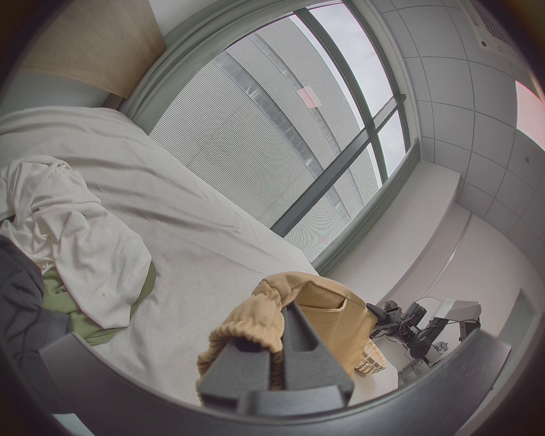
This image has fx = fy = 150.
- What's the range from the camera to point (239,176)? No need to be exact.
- 111 cm.
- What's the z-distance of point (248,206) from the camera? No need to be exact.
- 126 cm.
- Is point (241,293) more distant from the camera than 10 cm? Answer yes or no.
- Yes.
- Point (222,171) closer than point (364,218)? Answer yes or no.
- Yes.
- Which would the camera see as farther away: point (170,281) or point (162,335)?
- Point (170,281).
